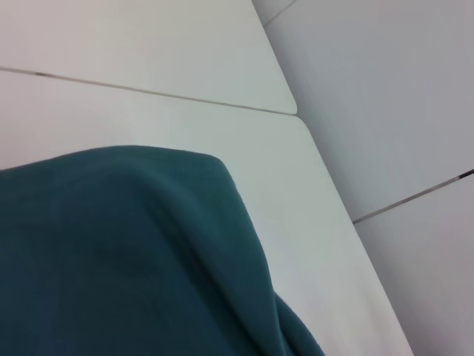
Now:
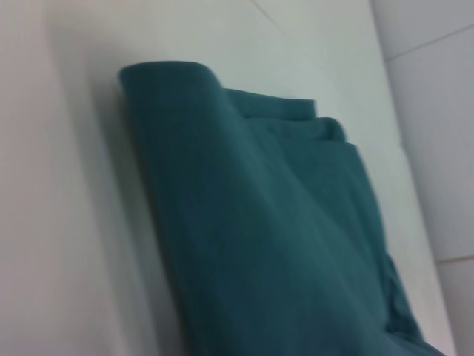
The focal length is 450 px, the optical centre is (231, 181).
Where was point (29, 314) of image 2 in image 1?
out of view
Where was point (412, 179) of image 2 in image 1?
[318, 142]
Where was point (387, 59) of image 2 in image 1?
[264, 22]
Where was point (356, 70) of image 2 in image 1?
[213, 62]
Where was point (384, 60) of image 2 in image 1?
[262, 24]
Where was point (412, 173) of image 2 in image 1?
[316, 136]
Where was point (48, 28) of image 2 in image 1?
out of view
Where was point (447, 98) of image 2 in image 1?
[329, 50]
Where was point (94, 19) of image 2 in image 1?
out of view
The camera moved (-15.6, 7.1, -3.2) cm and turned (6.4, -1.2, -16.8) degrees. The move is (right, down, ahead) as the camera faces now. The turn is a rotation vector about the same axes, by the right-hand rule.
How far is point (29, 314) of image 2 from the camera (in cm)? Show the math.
Match in image 1: out of view, so can't triangulate
Depth by eye ≈ 16.0 cm
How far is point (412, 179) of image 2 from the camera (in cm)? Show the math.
Match in image 1: (318, 142)
Lens distortion: small
Corrected for the turn = (318, 142) rotated by (-6.4, 1.2, 16.8) degrees = (328, 220)
Parallax in x = 328 - 412 = -84 px
Pixels from centre = 328 - 231 = 97 px
Depth = (focal length · move right - pixels from centre · move ahead) / parallax = (450 · (-15.6) - 97 · (-3.2)) / (-84) = (-7020 - (-310.4)) / (-84) = -6709.6 / (-84) = 79.9 cm
